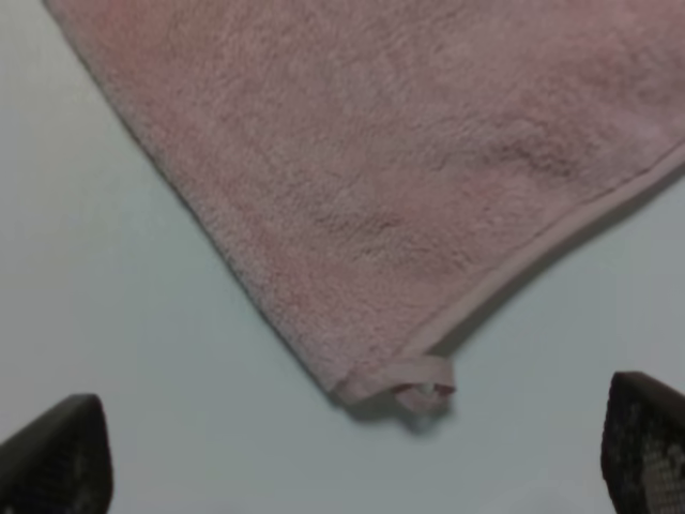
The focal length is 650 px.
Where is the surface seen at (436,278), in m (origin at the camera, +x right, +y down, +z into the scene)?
(0.028, 0.007, 0.201)

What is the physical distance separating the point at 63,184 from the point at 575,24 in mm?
172

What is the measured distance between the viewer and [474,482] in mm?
212

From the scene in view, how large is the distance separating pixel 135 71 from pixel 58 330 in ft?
0.271

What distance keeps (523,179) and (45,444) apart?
163 millimetres

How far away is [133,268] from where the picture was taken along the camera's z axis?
0.206 metres

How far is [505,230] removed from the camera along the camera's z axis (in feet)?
0.678

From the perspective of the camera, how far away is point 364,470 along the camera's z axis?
20.9 centimetres

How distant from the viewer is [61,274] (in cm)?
20.3

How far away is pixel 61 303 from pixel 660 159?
0.648ft

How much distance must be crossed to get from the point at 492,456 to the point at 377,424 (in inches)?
1.55

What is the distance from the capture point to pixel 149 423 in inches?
7.98

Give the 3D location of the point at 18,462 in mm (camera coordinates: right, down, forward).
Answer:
(-42, 26, 85)

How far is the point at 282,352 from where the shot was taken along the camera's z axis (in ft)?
0.685

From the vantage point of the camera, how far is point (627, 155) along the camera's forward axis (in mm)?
214

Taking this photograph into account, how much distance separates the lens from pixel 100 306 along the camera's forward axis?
0.204 m

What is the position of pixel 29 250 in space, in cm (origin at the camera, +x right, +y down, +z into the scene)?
(-9.7, -0.2, 20.3)

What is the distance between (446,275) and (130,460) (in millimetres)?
113
